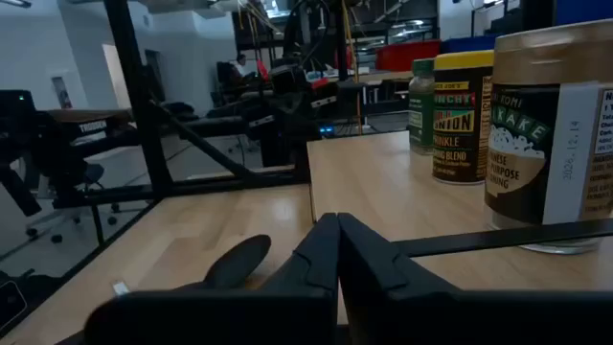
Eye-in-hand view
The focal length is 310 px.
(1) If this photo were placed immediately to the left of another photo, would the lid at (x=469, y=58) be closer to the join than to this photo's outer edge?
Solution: yes
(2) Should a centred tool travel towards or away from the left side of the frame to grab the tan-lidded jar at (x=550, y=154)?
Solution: away from
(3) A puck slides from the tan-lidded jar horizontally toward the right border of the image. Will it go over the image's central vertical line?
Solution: no
